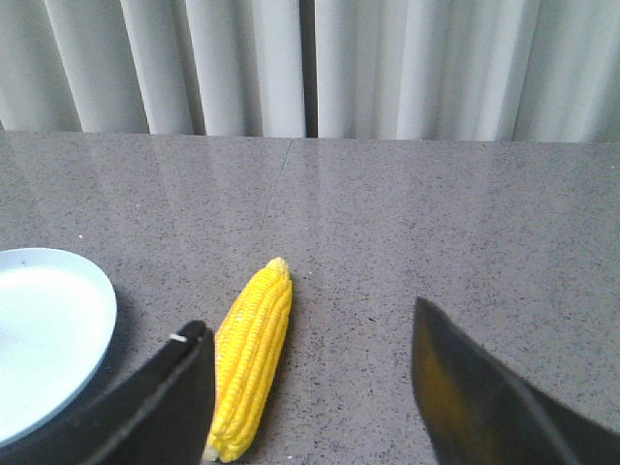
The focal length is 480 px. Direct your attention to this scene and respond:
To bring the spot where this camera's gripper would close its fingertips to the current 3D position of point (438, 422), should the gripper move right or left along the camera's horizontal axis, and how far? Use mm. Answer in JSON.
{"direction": "right", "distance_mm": 24}

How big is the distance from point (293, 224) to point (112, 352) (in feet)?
0.727

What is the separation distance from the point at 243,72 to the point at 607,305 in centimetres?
53.7

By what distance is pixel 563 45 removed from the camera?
2.028 feet

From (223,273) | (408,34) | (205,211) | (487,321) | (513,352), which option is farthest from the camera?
(408,34)

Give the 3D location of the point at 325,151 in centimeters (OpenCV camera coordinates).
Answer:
(2.7, -9.7, 66.6)

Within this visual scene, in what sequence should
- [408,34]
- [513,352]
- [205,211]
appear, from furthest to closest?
[408,34], [205,211], [513,352]

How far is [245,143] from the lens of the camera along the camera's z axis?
691 mm

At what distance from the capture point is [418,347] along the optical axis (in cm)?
11.1

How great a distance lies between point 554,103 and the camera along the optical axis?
659 millimetres

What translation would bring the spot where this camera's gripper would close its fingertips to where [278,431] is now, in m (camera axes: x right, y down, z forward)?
(-0.022, 0.109, 0.206)

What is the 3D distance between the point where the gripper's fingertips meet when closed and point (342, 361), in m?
0.263

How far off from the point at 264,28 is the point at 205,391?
61.9 cm

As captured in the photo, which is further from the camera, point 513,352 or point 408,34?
point 408,34

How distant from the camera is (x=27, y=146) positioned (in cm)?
70.5

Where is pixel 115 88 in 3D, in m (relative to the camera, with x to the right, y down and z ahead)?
(-0.292, -0.203, 0.734)

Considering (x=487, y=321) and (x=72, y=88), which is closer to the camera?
(x=487, y=321)

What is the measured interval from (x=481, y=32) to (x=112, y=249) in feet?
1.701

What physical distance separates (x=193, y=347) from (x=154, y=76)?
685 millimetres

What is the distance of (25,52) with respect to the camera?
710mm

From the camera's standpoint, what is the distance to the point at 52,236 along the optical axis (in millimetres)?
517

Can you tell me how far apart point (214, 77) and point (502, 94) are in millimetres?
401

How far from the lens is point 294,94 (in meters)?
0.703

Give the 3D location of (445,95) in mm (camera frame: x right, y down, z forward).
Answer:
(194, -177, 674)

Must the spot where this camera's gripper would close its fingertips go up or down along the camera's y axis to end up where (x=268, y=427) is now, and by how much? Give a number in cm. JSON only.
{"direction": "down", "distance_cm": 10.8}

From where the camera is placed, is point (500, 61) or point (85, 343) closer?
point (85, 343)

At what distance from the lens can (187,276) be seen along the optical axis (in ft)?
1.495
